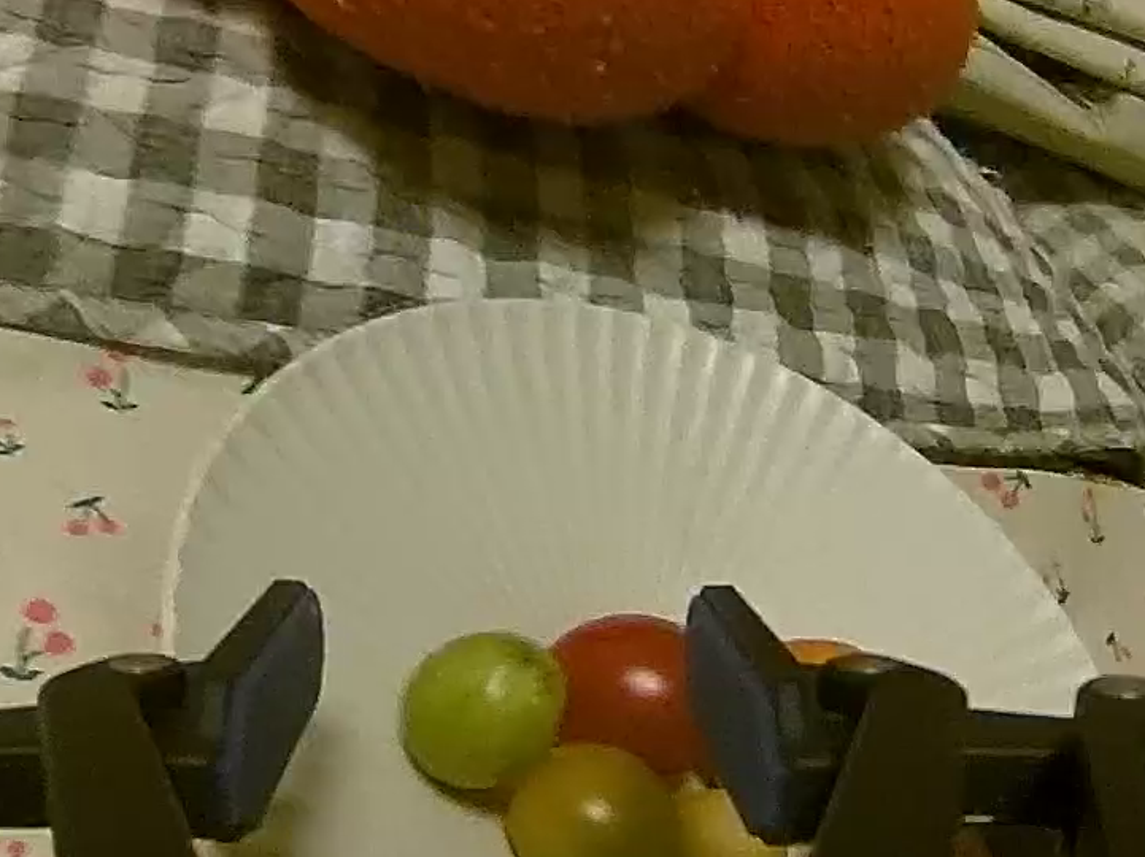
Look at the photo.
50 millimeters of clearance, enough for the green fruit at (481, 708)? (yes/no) Yes
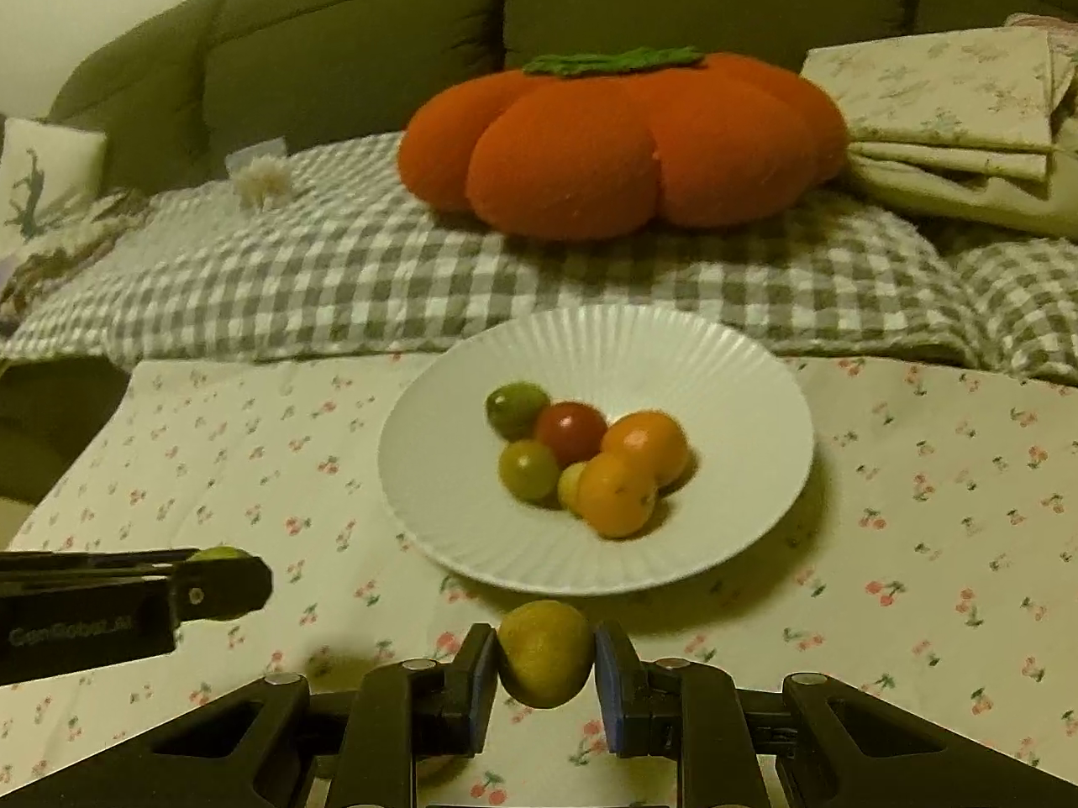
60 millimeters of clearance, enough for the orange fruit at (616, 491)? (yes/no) Yes
